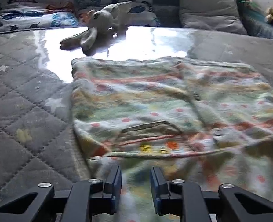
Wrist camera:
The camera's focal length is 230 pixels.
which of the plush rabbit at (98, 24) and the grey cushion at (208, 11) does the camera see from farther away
the grey cushion
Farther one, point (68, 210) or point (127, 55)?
point (127, 55)
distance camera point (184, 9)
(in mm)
1739 mm
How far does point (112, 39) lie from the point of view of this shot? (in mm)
442 mm
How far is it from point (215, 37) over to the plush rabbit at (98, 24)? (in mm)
310 mm
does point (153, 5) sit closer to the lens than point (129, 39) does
nope
